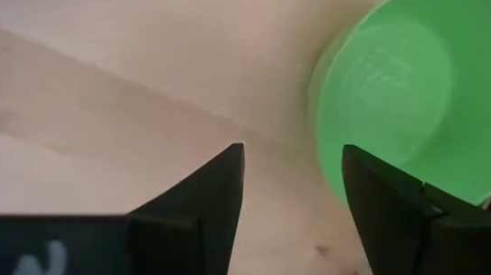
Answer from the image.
Q: What direction, left or right, puts the gripper in line with the green bowl @ 429,78? Tell me briefly.
A: I'm going with right.
Q: In the gripper's frame of reference, is the green bowl @ 429,78 up or down from the jaws' axis, and how much? Tell me briefly.
A: Around 1.5 centimetres up, I think.
Q: Give the along-axis distance from the fingertip plane to the green bowl @ 429,78. Tell me briefly.
A: 7.3 centimetres or so.
